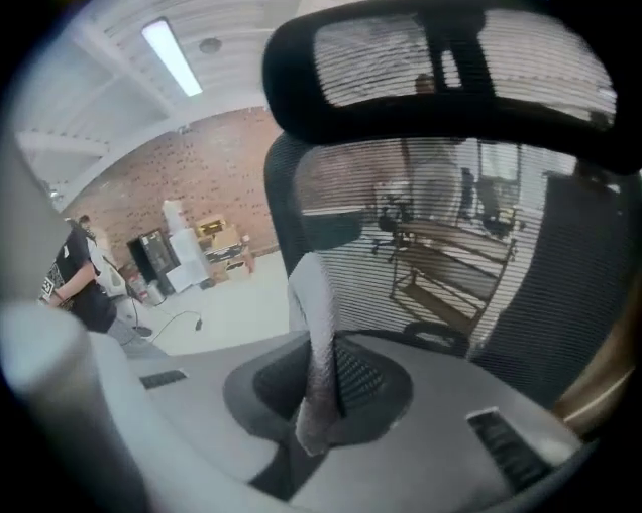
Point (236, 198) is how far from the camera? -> 193 centimetres
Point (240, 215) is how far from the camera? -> 204 centimetres
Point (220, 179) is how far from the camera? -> 176 centimetres
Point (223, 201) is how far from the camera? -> 188 centimetres
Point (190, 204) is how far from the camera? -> 172 centimetres
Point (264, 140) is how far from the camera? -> 175 centimetres
